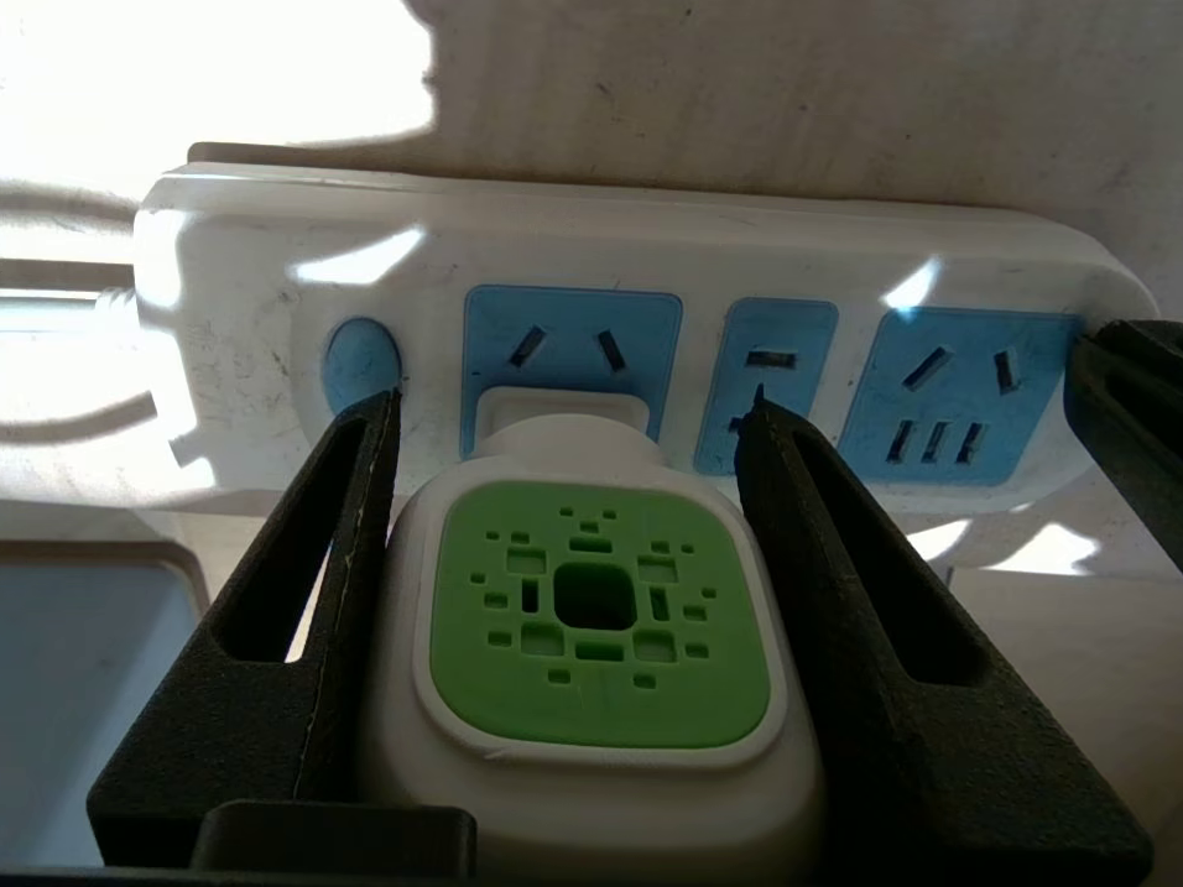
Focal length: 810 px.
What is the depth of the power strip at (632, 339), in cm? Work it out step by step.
Real size ≈ 15.3 cm
Endpoints: (152, 324), (1066, 354)
Size in pixels = √((1066 − 152)² + (354 − 324)²) = 914 px
Distance from the camera = focal length × real size ÷ size in pixels = 810 × 15.3 ÷ 914 = 13.6 cm
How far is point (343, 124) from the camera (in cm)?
15.0
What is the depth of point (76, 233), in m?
0.160
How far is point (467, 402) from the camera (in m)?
0.136
